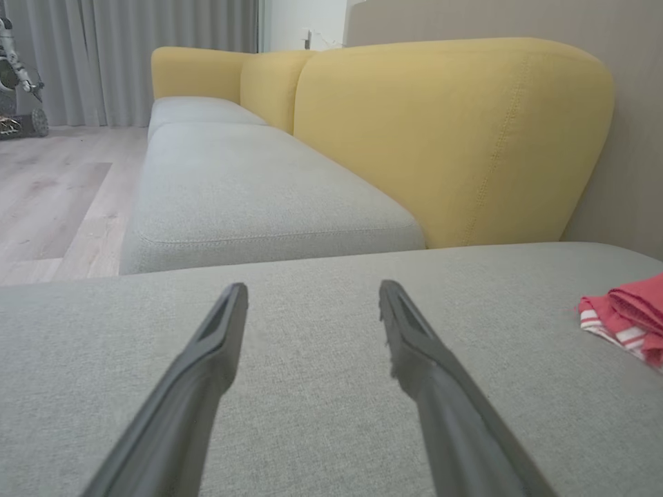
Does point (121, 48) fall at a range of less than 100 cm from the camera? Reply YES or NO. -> NO
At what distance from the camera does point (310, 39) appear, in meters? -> The camera sees point (310, 39) at a depth of 2.066 m.
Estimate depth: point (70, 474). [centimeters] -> Along the camera's viewing axis, point (70, 474) is 16.0 cm out.
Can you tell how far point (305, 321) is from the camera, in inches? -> Point (305, 321) appears at a camera distance of 11.6 in.
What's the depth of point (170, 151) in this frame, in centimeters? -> Relative to the camera, point (170, 151) sits at a depth of 89.9 cm.
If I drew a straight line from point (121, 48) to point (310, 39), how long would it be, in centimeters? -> The distance of point (121, 48) from point (310, 39) is about 196.0 cm.
